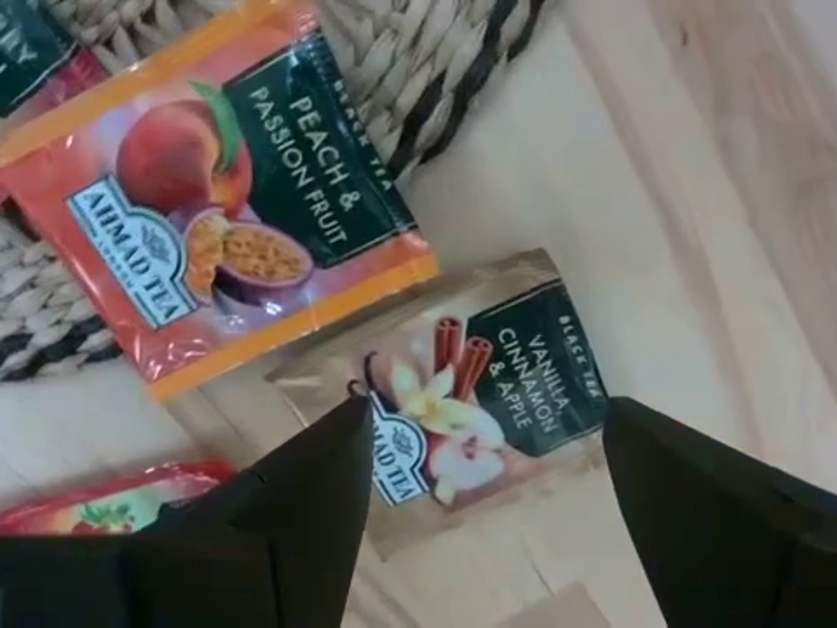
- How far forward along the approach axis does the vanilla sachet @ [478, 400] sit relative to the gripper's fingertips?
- 1.4in
